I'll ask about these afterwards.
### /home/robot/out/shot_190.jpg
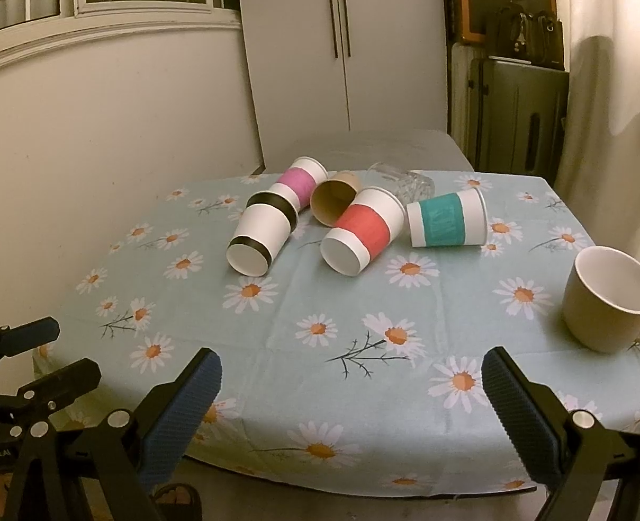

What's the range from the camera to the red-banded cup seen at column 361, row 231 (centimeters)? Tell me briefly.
Estimated at 34.3 cm.
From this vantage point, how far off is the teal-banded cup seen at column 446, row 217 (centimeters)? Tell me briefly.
Maybe 34.6 cm.
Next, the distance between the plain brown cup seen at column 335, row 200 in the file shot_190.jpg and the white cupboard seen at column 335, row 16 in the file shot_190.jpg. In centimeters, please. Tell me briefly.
About 131.4 cm, straight-line.
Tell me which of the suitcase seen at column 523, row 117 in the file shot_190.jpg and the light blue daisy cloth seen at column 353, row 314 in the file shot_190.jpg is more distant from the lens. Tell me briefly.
It's the suitcase.
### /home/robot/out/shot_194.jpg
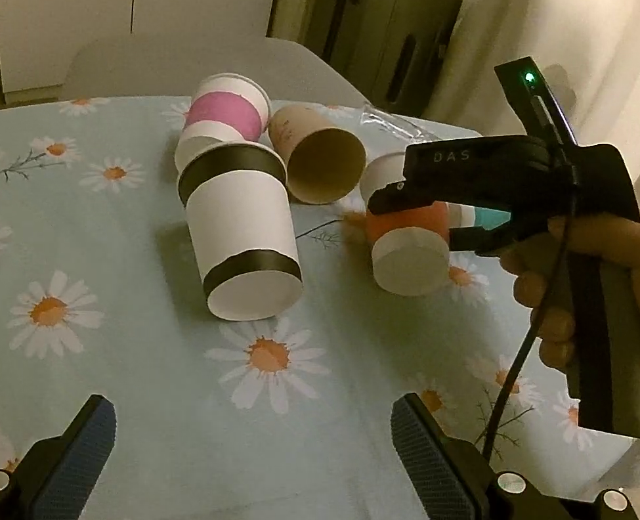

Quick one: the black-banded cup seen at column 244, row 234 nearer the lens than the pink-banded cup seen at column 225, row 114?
yes
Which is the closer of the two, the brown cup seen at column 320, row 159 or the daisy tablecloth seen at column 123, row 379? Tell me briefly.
Closer: the daisy tablecloth
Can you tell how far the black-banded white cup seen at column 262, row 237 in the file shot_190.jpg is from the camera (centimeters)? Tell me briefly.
36.9 cm or so.
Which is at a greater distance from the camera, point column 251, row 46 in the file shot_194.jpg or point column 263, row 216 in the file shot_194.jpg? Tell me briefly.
Point column 251, row 46 in the file shot_194.jpg is farther.
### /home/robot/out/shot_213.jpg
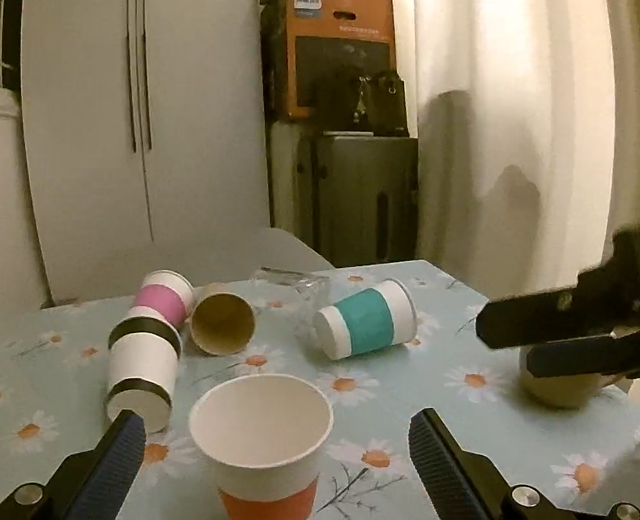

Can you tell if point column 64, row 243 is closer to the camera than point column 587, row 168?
no
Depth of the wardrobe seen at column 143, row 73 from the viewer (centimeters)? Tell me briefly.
Approximately 133.4 cm.
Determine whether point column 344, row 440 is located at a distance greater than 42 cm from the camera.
no
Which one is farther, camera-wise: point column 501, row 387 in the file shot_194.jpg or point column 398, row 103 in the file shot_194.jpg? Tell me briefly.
Looks like point column 398, row 103 in the file shot_194.jpg.
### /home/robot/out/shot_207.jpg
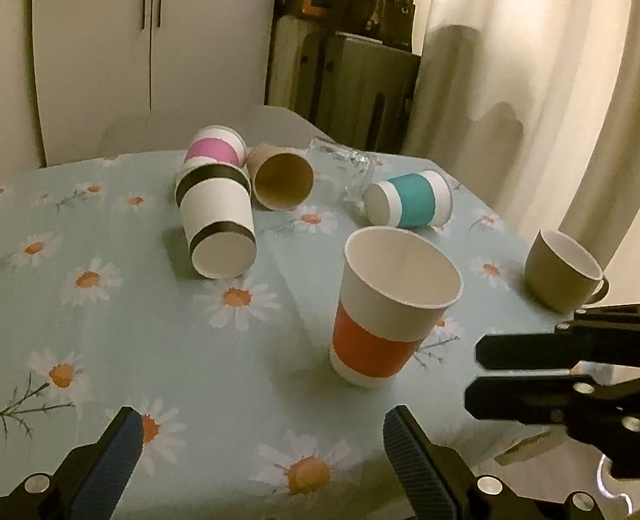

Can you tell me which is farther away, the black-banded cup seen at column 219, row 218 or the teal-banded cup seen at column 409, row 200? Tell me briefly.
My answer is the teal-banded cup.
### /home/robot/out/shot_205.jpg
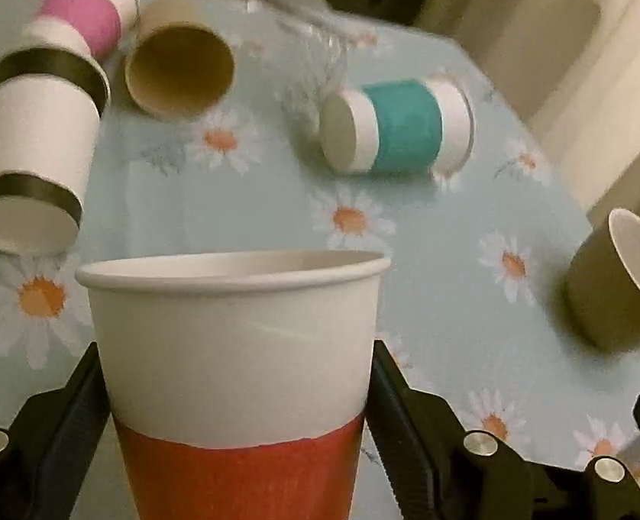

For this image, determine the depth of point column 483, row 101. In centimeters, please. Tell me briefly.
Point column 483, row 101 sits about 47.8 cm away.
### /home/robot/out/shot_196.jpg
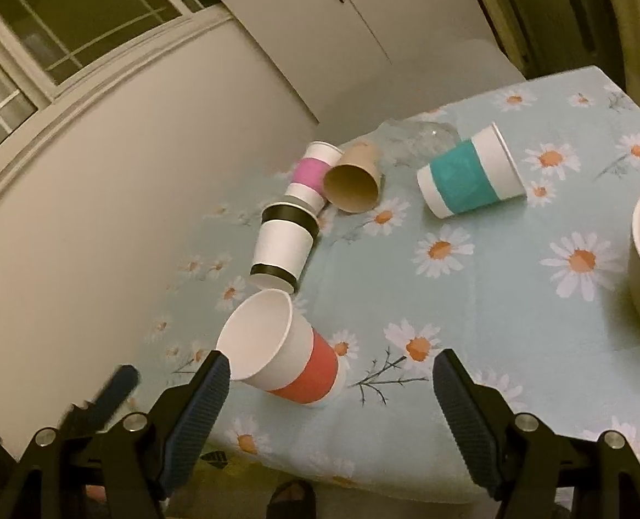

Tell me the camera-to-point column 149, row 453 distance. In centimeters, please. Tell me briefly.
Close to 6.2 cm.
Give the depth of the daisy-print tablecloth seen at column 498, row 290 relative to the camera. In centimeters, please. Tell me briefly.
Roughly 23.6 cm from the viewpoint.
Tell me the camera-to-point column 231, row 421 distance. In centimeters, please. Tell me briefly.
Maybe 31.2 cm.
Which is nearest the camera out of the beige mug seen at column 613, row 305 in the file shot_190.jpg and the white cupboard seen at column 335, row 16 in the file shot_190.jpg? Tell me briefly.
That's the beige mug.
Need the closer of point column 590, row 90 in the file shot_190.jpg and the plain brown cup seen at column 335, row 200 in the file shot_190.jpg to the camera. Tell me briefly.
The plain brown cup seen at column 335, row 200 in the file shot_190.jpg, it seems.
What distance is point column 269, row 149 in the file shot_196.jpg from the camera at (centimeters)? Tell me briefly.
It's 139.8 cm away.
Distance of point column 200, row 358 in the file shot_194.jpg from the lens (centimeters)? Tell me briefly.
21.0 cm from the camera.
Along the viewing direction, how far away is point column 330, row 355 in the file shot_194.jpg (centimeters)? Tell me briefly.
Close to 23.6 cm.
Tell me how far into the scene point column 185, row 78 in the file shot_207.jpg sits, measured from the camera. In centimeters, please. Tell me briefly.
Point column 185, row 78 in the file shot_207.jpg sits about 132.2 cm away.
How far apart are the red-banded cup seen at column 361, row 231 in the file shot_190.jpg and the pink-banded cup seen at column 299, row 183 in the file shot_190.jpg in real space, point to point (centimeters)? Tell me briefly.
Close to 17.0 cm.
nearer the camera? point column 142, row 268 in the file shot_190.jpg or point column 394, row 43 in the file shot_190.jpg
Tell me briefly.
Point column 142, row 268 in the file shot_190.jpg sits closer.
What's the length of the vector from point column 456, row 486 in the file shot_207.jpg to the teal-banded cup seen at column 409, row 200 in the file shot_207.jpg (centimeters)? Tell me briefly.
Around 35.4 cm.
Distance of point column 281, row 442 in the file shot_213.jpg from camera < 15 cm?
no
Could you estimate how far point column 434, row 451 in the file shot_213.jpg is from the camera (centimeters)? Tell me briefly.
It's 9.5 cm away.
